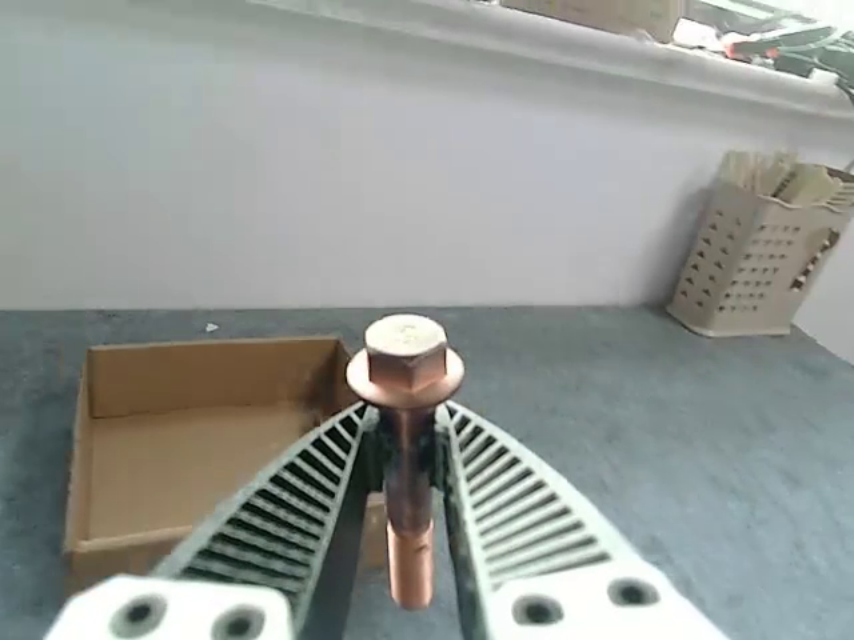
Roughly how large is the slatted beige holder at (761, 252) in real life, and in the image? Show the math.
True size ≈ 15.1 cm
Edges: (730, 335), (782, 201)
Apparent size = √((782 - 730)² + (335 - 201)²) = 144 px
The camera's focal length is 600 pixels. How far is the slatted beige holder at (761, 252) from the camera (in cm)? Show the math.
Distance from the camera = focal length × true size / apparent size = 600 × 15.1 / 144 = 62.9 cm
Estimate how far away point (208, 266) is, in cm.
48.7
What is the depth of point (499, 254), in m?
0.581
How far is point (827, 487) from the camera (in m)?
0.454
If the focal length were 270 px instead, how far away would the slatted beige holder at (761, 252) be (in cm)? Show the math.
Distance from the camera = focal length × true size / apparent size = 270 × 15.1 / 144 = 28.3 cm
